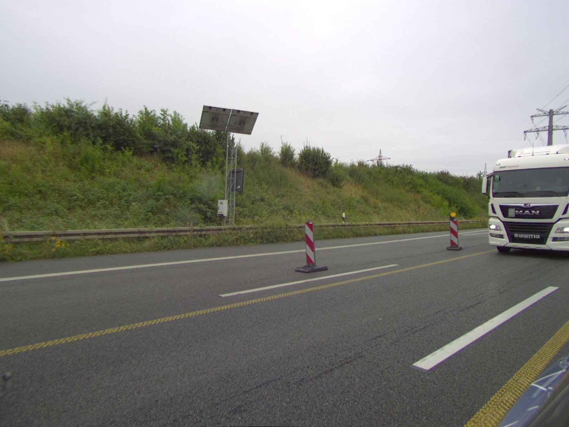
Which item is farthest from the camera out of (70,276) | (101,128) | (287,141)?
(287,141)

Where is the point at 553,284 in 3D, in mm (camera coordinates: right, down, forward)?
(5461, 1395, 7635)

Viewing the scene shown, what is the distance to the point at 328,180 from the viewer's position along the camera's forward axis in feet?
108

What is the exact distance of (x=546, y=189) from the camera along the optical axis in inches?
483

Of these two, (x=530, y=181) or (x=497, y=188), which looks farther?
(x=530, y=181)

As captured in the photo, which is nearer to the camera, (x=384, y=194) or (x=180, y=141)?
(x=180, y=141)

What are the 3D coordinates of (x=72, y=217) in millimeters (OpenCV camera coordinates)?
(-8645, 161, 13823)

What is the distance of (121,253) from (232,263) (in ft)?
13.6

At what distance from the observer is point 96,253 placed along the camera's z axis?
10.7m

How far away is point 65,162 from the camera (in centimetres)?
1716

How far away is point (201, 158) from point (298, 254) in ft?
48.5

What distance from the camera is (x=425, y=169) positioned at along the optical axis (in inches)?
2038

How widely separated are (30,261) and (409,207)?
35.1 meters

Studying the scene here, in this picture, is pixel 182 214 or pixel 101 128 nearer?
pixel 182 214

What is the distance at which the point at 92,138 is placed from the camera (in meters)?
18.8

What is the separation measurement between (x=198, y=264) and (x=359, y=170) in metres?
32.7

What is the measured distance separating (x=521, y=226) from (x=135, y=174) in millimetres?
17982

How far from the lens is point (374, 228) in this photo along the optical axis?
22818 millimetres

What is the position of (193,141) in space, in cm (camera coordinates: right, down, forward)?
(-623, -476, 2373)

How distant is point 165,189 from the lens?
17991 millimetres

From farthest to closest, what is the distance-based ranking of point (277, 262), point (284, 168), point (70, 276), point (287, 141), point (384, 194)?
1. point (384, 194)
2. point (287, 141)
3. point (284, 168)
4. point (277, 262)
5. point (70, 276)

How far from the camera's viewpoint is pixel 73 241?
11.0 m

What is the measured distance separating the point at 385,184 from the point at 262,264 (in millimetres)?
35121
